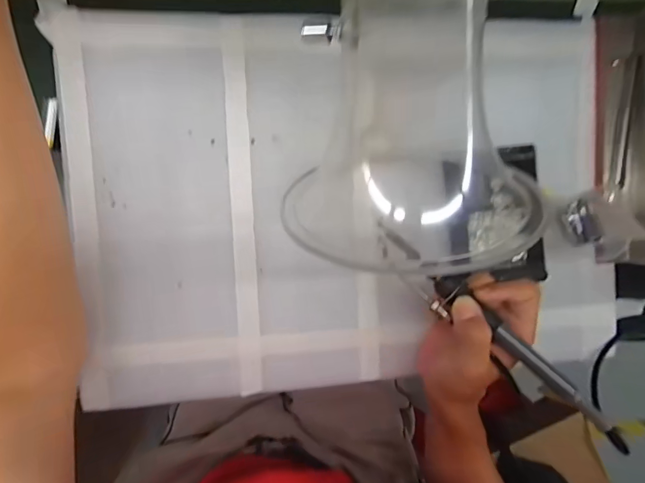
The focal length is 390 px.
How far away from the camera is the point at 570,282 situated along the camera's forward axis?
0.399 metres

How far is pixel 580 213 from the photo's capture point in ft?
1.230

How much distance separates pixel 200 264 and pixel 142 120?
0.440 feet

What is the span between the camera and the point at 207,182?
336 mm

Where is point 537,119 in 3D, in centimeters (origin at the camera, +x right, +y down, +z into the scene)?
(22.5, -12.9, 42.5)

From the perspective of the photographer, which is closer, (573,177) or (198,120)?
(198,120)

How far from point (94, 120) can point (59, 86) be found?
0.037m

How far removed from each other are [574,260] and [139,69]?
17.08 inches

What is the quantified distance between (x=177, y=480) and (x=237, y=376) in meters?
0.198

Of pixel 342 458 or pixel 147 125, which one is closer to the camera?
pixel 147 125

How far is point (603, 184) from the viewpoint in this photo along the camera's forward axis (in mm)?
399

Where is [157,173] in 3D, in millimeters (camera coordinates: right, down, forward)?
(-145, -60, 330)

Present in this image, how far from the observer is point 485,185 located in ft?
0.796

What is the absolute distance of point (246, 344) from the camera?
344mm

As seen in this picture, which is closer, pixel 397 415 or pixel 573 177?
pixel 573 177

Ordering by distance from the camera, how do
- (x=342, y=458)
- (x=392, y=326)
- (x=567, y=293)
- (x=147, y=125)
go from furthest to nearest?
(x=342, y=458) > (x=567, y=293) > (x=392, y=326) > (x=147, y=125)

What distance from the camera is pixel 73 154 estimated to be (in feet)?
1.022

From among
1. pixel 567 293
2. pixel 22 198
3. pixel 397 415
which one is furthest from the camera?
pixel 397 415

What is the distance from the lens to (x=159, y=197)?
1.085 feet

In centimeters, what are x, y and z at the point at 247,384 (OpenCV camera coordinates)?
(-6.9, 13.0, 34.8)

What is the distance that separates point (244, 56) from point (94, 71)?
12.5cm

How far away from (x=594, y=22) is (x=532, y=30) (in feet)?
0.174

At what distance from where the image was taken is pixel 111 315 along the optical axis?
0.319m
